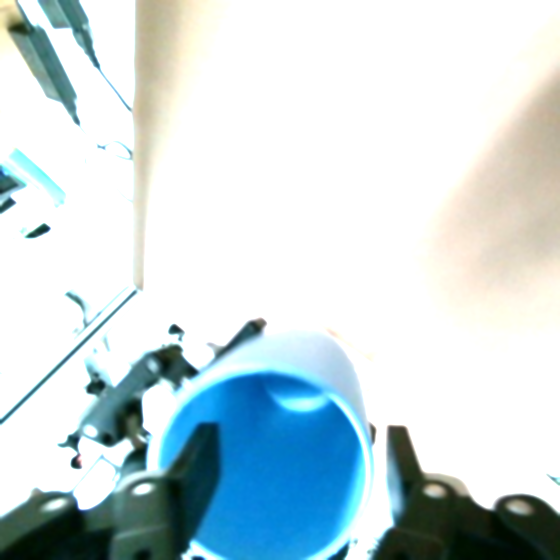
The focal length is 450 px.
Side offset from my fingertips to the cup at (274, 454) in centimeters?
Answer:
That's 1.6 centimetres left.
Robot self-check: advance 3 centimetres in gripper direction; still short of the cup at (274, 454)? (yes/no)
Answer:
yes
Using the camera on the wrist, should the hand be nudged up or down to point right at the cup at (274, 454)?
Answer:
The answer is down.
